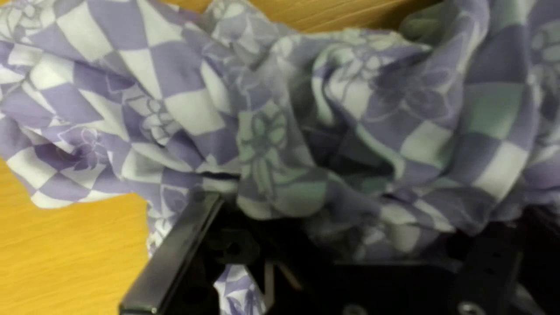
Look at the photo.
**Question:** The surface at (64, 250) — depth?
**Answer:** around 0.169 m

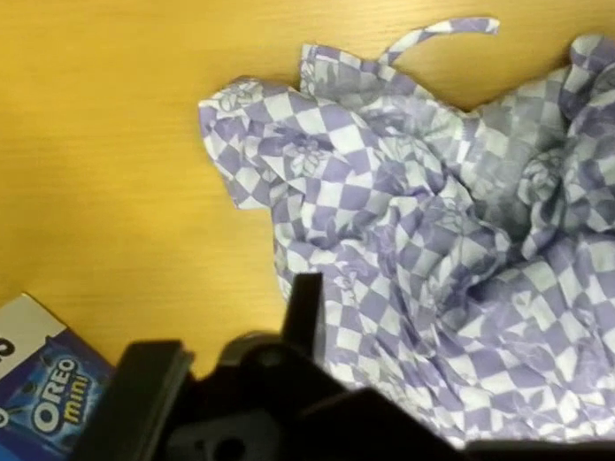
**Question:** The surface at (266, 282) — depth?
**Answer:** around 0.450 m

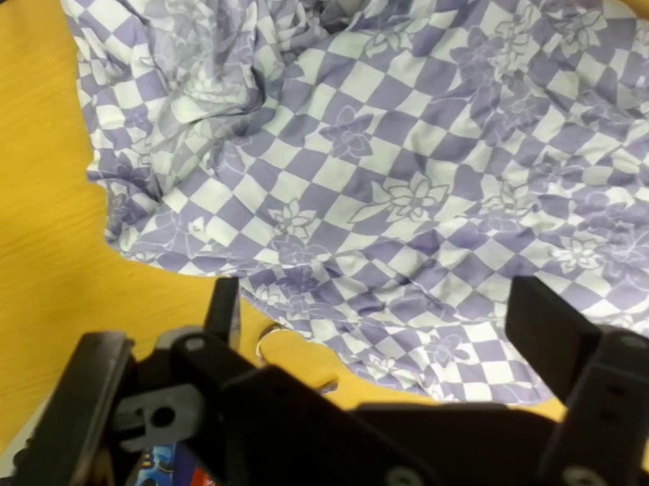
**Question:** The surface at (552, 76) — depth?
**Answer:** around 0.274 m

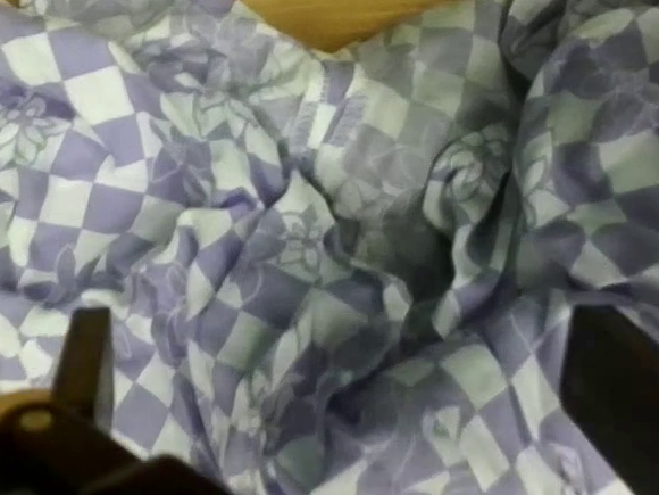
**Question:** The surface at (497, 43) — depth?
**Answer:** around 0.261 m

